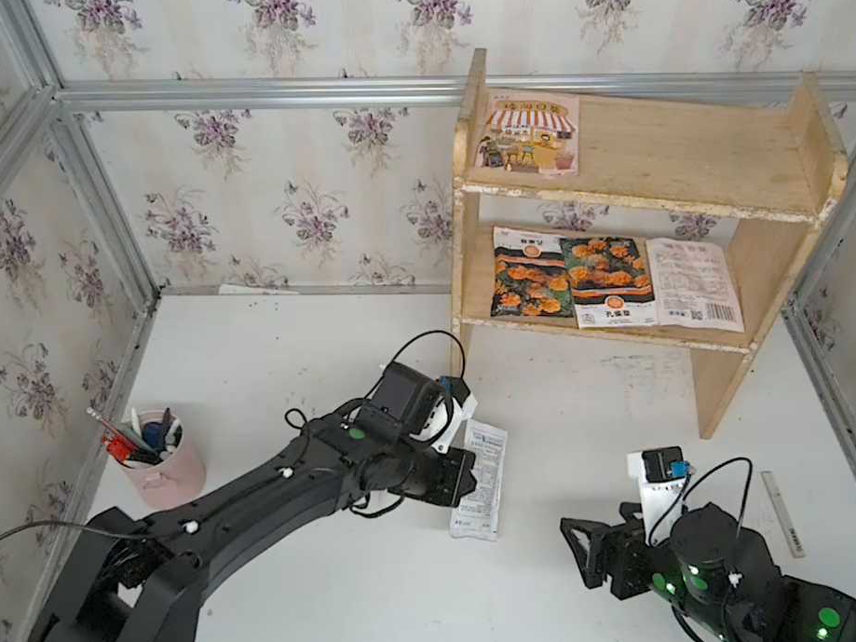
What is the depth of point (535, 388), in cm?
110.2
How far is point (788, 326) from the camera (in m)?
1.207
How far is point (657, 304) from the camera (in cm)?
91.2
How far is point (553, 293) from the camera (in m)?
0.922
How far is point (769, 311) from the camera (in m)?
0.819
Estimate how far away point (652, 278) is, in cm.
94.2
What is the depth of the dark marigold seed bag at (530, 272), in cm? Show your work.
Opposite edges: (490, 272), (571, 272)
Actual size ≈ 11.4 cm
Size in the image = 571 − 490 = 81 px
Focal length ≈ 680 px
Depth = focal length × actual size ÷ size in the image = 680 × 11.4 ÷ 81 = 95.7 cm
